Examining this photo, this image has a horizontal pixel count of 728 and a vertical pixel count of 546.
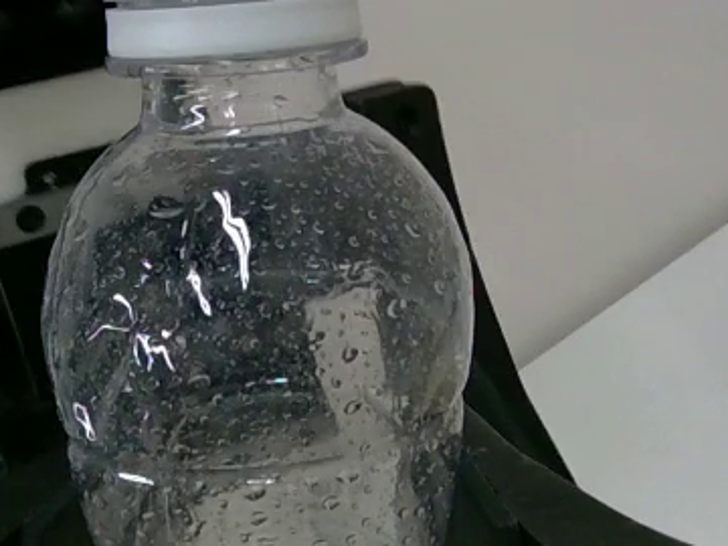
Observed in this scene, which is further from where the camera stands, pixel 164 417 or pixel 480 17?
pixel 480 17

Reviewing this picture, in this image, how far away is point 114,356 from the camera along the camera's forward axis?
0.084 m

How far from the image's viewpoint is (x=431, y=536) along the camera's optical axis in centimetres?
9.5

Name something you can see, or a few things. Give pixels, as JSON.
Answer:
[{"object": "clear bottle", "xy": [265, 312]}]

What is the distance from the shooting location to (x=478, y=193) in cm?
69.2

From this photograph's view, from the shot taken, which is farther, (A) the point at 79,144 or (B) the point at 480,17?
(B) the point at 480,17

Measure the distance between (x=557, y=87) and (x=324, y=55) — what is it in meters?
0.612

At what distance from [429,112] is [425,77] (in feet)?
1.490

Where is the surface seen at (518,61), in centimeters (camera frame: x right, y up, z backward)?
(12.2, 16.8, -64.8)

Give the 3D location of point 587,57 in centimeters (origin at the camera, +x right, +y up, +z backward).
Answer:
(17.9, 17.3, -65.9)

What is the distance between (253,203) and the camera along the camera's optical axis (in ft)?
0.274

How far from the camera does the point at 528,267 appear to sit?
738mm

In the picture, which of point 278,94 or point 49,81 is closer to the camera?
point 278,94

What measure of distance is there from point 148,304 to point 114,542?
0.091ft

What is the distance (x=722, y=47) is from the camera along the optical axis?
2.232 feet

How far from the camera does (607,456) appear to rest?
650 millimetres

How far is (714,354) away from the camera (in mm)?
659
